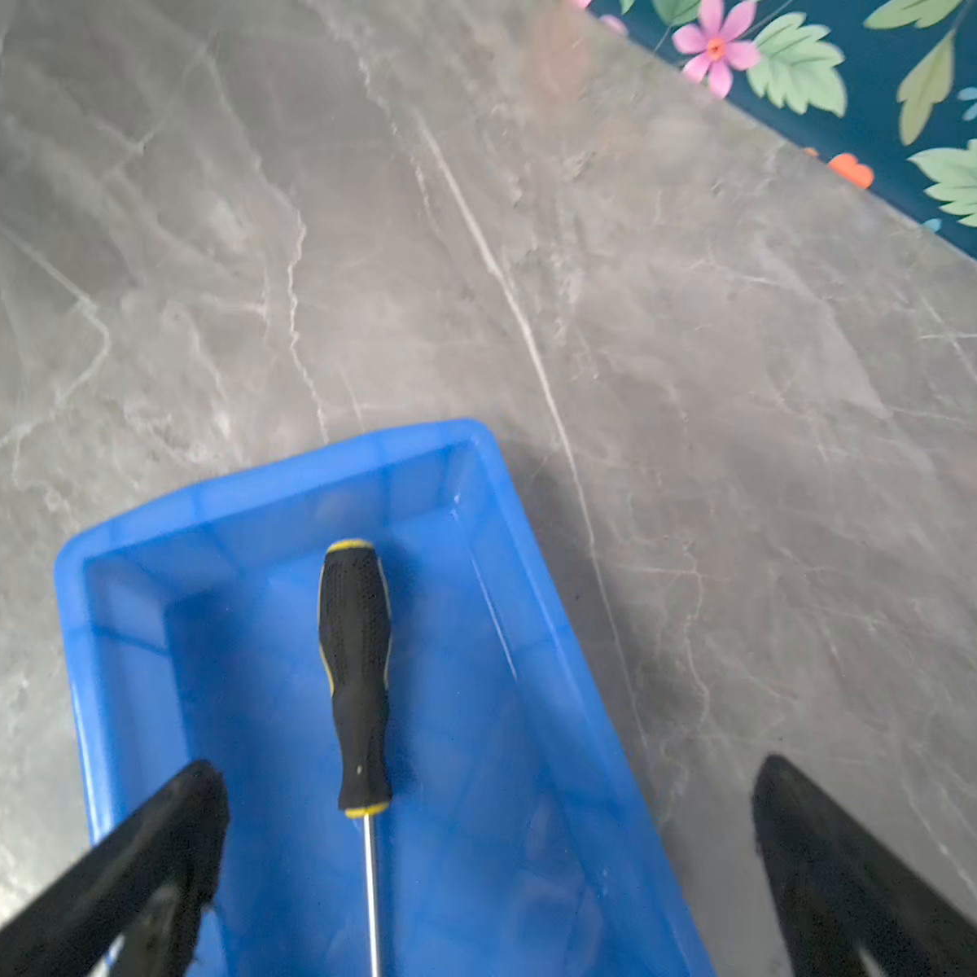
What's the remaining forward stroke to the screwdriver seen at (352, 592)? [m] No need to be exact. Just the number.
0.09
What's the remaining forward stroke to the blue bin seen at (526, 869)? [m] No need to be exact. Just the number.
0.05
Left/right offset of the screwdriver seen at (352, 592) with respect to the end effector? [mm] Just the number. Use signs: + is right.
-43
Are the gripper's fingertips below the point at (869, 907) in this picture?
no
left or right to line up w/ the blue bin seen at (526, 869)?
right
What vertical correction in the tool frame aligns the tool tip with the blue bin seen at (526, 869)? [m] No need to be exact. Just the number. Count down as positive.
0.11
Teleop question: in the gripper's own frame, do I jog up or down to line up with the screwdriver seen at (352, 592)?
down
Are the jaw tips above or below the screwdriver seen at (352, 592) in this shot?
below
